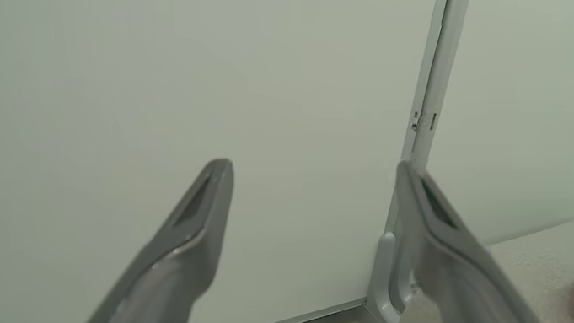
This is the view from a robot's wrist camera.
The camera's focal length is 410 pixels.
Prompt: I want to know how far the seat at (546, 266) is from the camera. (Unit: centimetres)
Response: 56.4 cm or so.

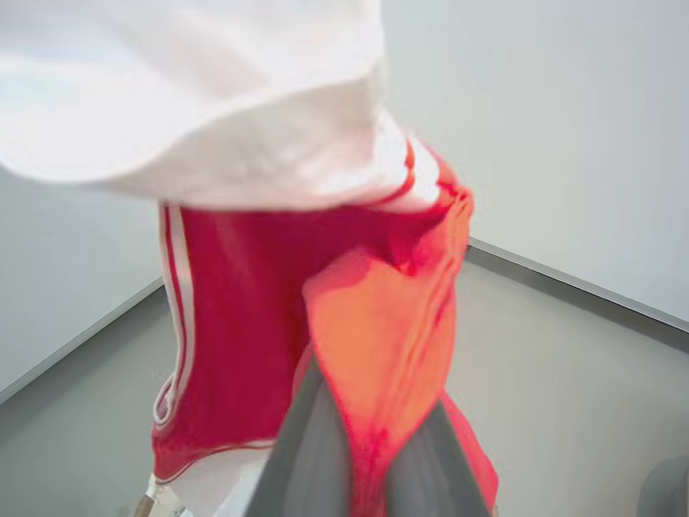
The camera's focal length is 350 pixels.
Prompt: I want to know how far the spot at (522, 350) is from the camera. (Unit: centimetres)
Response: 58.1 cm or so.

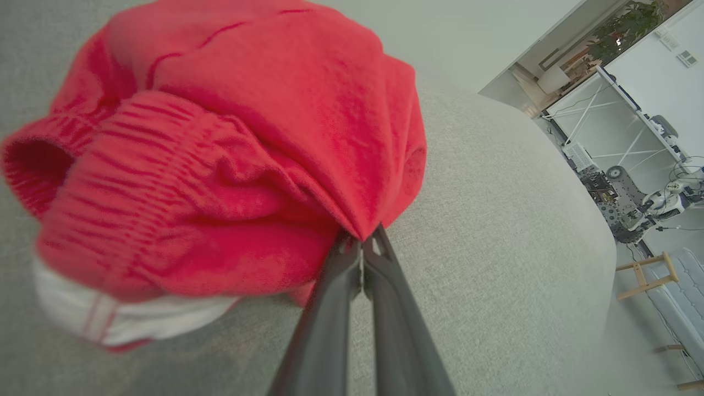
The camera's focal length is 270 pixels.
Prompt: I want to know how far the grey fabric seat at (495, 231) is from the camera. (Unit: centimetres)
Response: 26.7 cm or so.

